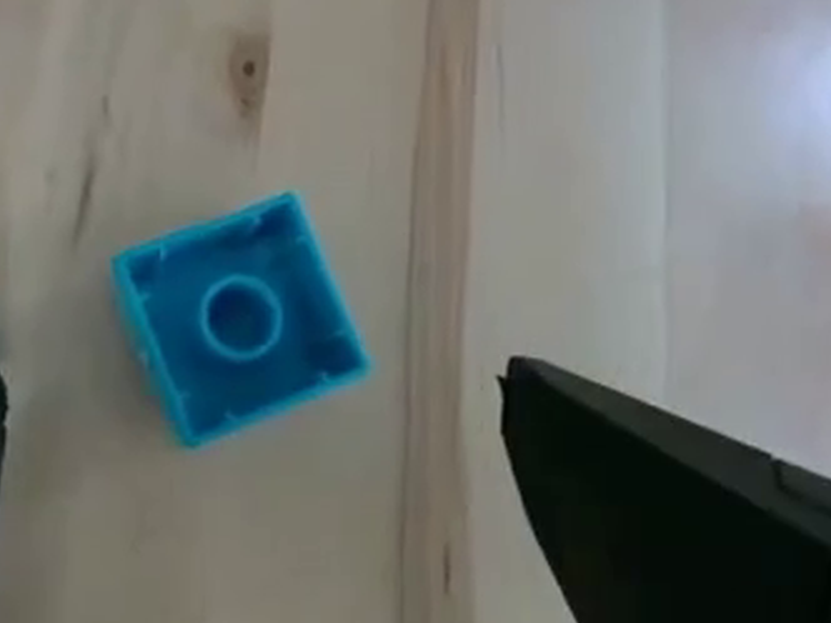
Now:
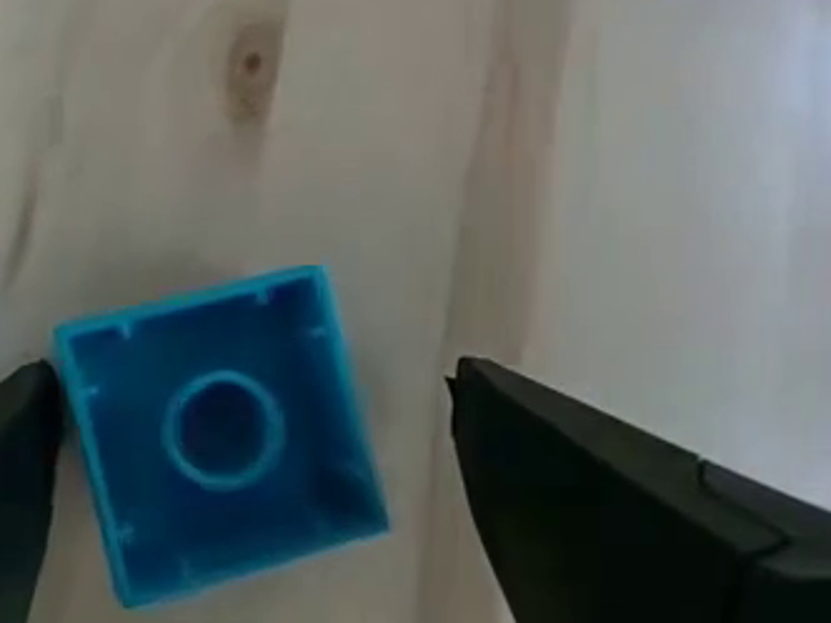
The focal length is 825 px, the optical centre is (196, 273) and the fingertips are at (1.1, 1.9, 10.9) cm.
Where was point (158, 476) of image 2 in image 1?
[198, 355]
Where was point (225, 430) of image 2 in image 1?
[242, 319]
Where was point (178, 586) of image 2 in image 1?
[225, 426]
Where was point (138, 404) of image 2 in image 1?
[178, 304]
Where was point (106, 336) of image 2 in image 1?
[150, 259]
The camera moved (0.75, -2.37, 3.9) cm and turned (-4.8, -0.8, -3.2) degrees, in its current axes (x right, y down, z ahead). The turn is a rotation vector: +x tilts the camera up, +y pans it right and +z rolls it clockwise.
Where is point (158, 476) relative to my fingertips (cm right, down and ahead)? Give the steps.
Match in image 1: (198, 355)
Lens distortion: small
Without the rotation = (198, 355) rotated by (4.8, 0.8, 3.2) degrees = (207, 286)
Disparity in y = 286 - 476 = -190 px
Pixels from centre = 286 - 273 = 13 px
Depth = (focal length * move down - pixels from centre * move ahead) / disparity = (825 * (-2.37) - 13 * 3.9) / (-190) = (-1955.25 - 50.7) / (-190) = -2005.95 / (-190) = 10.6 cm
Right of the camera = (x - centre x) * depth / focal length = (158 - 196) * 10.6 / 825 = -0.5 cm
Down from the camera = (y - centre y) * depth / focal length = (476 - 273) * 10.6 / 825 = 2.6 cm
Offset = (right, down, depth) - fingertips = (-0.5, 2.6, 10.6) - (1.1, 1.9, 10.9) = (-1.6, 0.7, -0.3) cm
Between the fingers? yes
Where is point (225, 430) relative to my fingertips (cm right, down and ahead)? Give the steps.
Match in image 1: (242, 319)
Lens distortion: small
Without the rotation = (242, 319) rotated by (4.8, 0.8, 3.2) degrees = (253, 253)
Disparity in y = 253 - 430 = -177 px
Pixels from centre = 253 - 273 = -20 px
Depth = (focal length * move down - pixels from centre * move ahead) / disparity = (825 * (-2.37) - (-20) * 3.9) / (-177) = (-1955.25 - (-78)) / (-177) = -1877.25 / (-177) = 10.6 cm
Right of the camera = (x - centre x) * depth / focal length = (225 - 196) * 10.6 / 825 = 0.4 cm
Down from the camera = (y - centre y) * depth / focal length = (430 - 273) * 10.6 / 825 = 2.0 cm
Offset = (right, down, depth) - fingertips = (0.4, 2.0, 10.6) - (1.1, 1.9, 10.9) = (-0.7, 0.1, -0.3) cm
Between the fingers? yes
